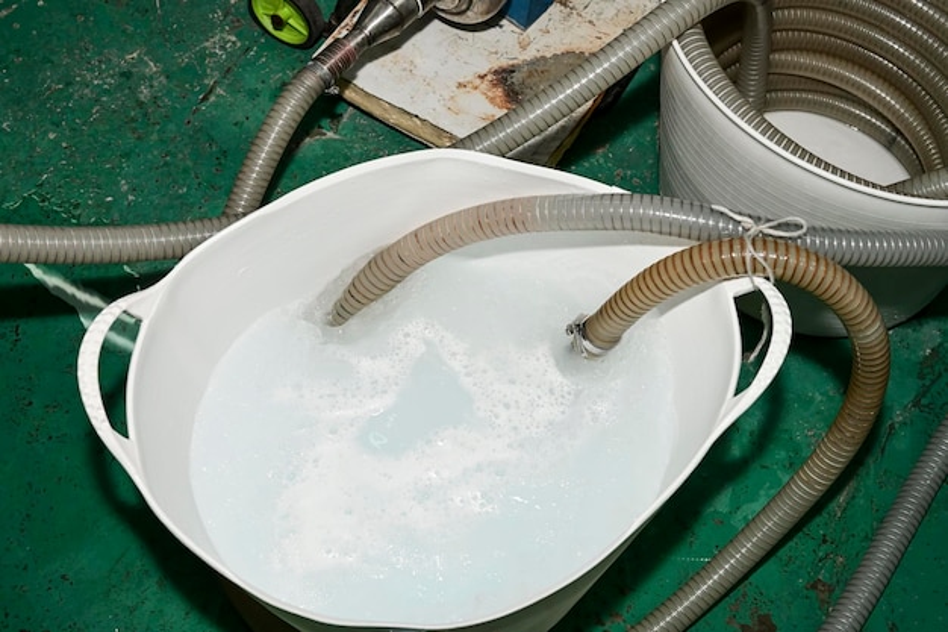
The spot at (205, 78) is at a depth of 1.79 m.
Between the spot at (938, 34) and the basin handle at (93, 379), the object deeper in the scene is the spot at (938, 34).
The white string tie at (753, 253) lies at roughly 1.28 m from the camera.
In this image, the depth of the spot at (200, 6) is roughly 1.82 m.
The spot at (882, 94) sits 1.68 m from the camera.
